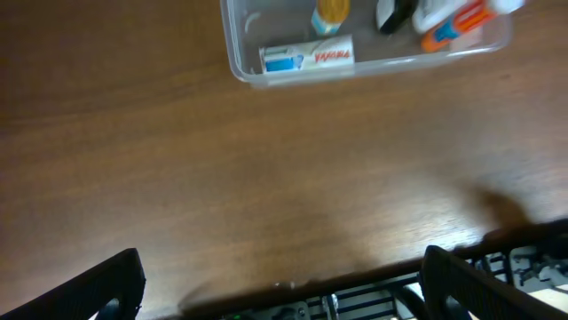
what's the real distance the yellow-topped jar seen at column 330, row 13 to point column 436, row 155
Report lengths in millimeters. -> The distance separating the yellow-topped jar seen at column 330, row 13 and point column 436, row 155 is roughly 256 mm.
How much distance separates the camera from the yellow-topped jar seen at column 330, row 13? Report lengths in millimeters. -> From the viewpoint of this photo, the yellow-topped jar seen at column 330, row 13 is 367 mm away.
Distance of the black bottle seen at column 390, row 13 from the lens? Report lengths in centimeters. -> The black bottle seen at column 390, row 13 lies at roughly 36.7 cm from the camera.
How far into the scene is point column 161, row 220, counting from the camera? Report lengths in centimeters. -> The range from the camera to point column 161, row 220 is 41.7 cm.
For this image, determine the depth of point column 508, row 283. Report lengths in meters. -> The z-distance from the camera to point column 508, row 283 is 0.426 m.
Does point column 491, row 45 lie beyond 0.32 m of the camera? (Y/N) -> Y
